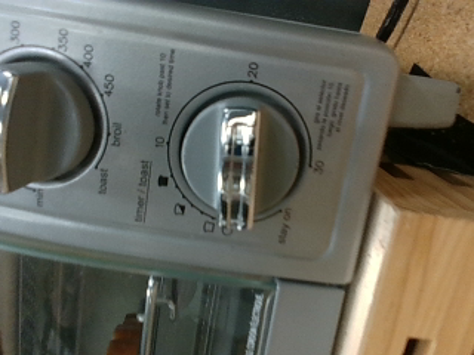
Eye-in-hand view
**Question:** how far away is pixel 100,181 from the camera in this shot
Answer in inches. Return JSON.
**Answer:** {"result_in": 5.5}

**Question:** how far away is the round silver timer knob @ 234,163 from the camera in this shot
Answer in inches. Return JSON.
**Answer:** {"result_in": 4.6}

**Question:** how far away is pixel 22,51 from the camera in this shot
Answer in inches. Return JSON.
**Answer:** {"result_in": 5.1}

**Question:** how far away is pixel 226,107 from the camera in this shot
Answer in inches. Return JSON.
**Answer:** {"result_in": 5.0}

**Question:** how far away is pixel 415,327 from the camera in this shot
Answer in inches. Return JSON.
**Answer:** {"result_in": 5.9}

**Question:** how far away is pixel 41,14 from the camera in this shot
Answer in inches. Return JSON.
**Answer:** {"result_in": 5.0}

